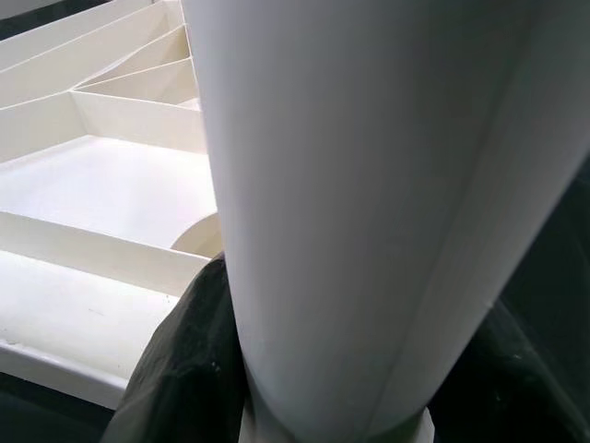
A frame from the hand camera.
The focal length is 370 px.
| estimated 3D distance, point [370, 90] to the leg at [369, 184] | 11 mm. |
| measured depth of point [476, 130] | 42 mm. |
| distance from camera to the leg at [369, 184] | 46 mm. |
